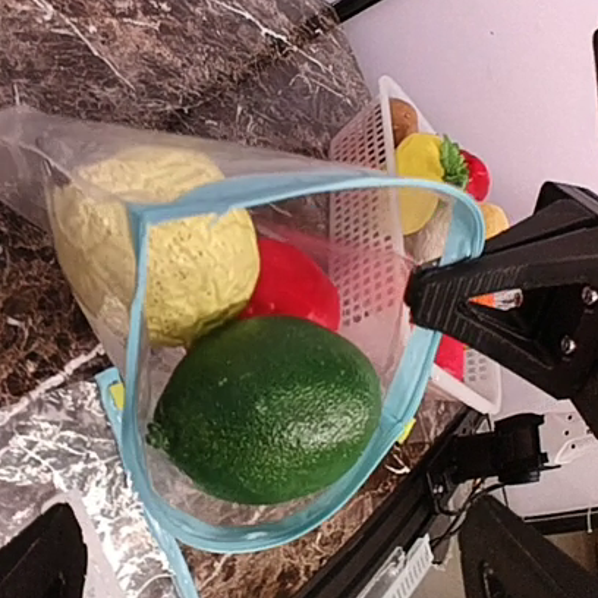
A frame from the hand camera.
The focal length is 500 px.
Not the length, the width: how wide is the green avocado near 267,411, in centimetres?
approx. 6.2 centimetres
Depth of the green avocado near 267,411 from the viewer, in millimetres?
approx. 138 millimetres
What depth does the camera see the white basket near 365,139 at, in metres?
approx. 0.520 metres
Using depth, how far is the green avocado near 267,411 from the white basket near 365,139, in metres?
approx. 0.435 metres
